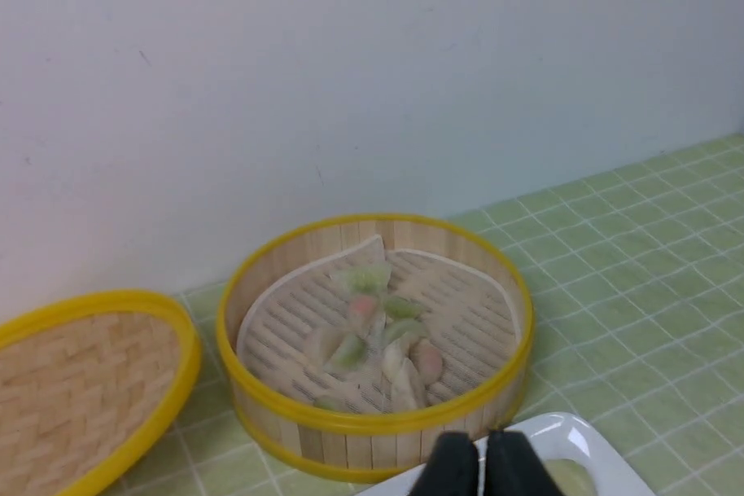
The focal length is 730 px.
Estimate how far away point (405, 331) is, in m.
0.613
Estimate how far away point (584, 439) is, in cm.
57.4
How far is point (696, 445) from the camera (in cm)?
60.1
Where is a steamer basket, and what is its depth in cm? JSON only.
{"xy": [361, 446], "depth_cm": 52.5}
